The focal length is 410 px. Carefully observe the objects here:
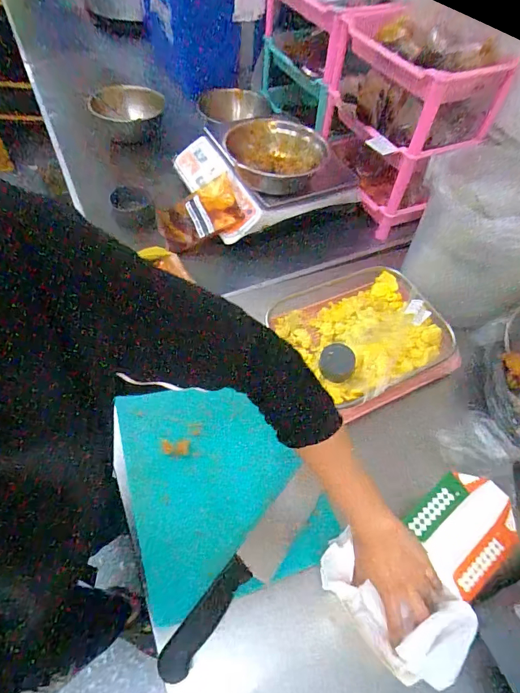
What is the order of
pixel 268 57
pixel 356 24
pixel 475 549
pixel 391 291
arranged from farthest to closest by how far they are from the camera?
pixel 268 57 → pixel 356 24 → pixel 391 291 → pixel 475 549

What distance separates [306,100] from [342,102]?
0.263 meters

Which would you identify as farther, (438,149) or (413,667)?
(438,149)

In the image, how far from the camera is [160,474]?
1.838 feet

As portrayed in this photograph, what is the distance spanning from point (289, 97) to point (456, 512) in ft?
3.497

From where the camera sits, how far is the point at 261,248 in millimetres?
858

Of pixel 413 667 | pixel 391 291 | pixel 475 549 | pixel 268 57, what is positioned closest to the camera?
pixel 413 667

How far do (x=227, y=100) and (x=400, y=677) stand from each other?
1.211 meters

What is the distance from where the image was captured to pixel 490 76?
0.663 meters

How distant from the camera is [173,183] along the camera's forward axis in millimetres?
880

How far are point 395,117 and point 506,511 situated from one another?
0.764m

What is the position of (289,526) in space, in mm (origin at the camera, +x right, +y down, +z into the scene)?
(38, 230, 527)

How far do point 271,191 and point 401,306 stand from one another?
1.062 ft

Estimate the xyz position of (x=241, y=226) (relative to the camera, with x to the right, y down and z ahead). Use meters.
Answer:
(-0.037, -0.245, 0.819)

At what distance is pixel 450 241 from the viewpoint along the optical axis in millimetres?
674

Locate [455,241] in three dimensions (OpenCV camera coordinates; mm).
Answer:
(324, -175, 668)

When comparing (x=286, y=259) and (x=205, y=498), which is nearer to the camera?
(x=205, y=498)

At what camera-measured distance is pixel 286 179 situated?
0.740 m

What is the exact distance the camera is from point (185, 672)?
1.412ft

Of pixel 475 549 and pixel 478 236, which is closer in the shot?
pixel 475 549

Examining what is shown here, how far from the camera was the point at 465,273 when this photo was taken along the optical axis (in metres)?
0.653

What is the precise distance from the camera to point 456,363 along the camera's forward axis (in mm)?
678

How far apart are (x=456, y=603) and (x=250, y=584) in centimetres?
23.1
